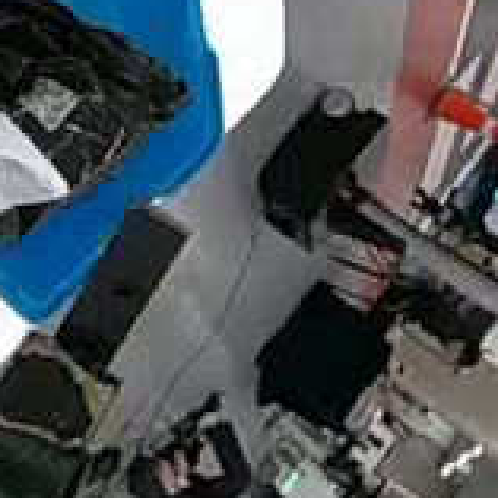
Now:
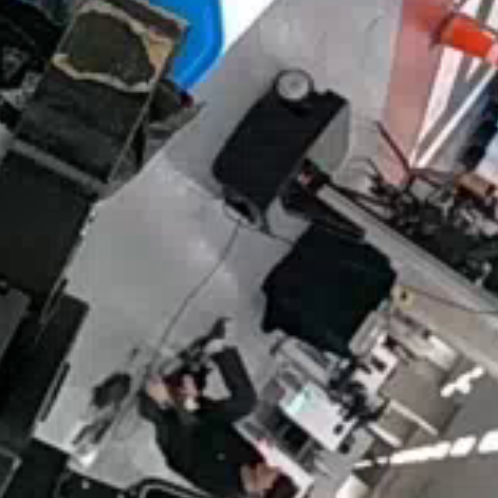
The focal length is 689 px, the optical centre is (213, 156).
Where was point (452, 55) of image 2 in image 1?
[446, 128]
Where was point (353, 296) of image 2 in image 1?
[350, 367]
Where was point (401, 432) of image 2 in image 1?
out of view
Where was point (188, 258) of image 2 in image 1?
[183, 329]
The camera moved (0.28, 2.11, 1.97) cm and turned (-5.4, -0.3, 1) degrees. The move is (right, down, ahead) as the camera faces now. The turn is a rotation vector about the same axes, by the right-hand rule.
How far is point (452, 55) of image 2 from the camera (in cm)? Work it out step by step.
Same point in image 1: (446, 128)
Lens distortion: small
Without the rotation = (446, 128) rotated by (5.4, 0.3, -1) degrees = (451, 58)
Shift in y = 58 - 55 = 3 px, too small to triangulate
Estimated depth: about 512.8 cm
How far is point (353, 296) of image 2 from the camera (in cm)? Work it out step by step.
Same point in image 1: (350, 367)
Lens distortion: small
Without the rotation = (350, 367) rotated by (5.4, 0.3, -1) degrees = (353, 296)
Shift in x = 353 - 353 = 0 px, too small to triangulate
Estimated depth: about 463.5 cm
